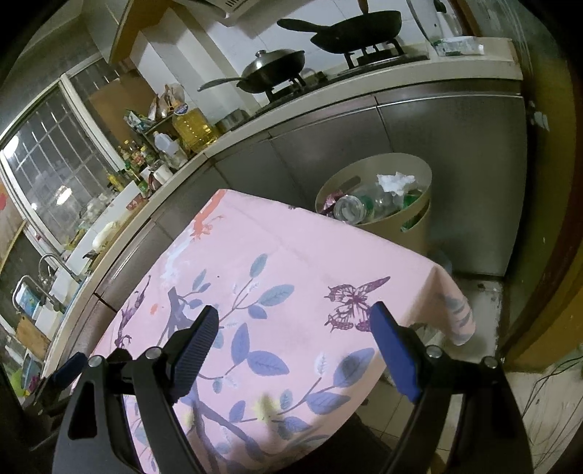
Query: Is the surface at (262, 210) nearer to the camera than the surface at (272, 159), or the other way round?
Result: surface at (262, 210)
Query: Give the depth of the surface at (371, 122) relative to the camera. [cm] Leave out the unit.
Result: 45.2
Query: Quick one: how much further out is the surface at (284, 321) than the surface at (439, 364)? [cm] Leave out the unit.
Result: 16.8
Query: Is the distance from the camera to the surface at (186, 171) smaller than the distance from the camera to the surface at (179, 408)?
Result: no
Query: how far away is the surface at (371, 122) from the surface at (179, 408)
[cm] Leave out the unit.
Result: 65.7
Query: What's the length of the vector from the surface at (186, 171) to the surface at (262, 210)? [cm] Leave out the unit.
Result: 62.7
